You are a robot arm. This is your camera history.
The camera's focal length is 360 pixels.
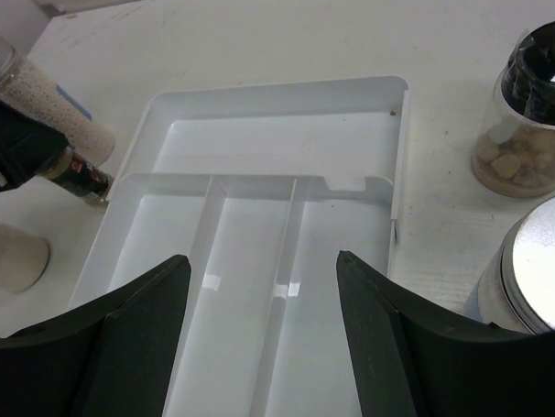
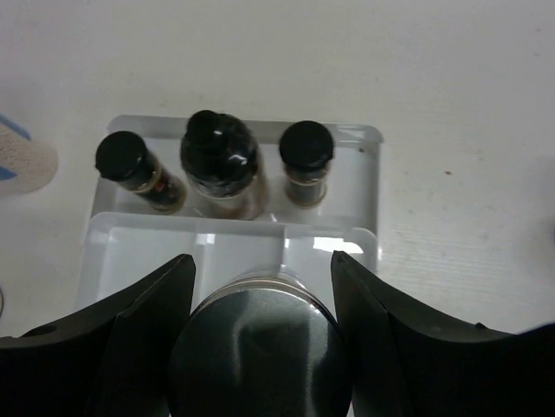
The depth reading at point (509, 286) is 328 millimeters.
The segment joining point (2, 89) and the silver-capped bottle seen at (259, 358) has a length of 499 millimeters.
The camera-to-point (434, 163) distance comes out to 364 millimeters.
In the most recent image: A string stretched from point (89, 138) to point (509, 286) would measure 454 millimeters.
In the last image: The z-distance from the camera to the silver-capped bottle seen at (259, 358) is 94 millimeters.
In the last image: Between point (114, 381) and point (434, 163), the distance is 359 millimeters.
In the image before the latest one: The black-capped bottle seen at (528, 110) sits 204 millimeters from the camera.
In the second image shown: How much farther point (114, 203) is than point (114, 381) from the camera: 297 millimeters.
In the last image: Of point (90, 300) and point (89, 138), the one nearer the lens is point (90, 300).
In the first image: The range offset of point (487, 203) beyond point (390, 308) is 191 millimeters.
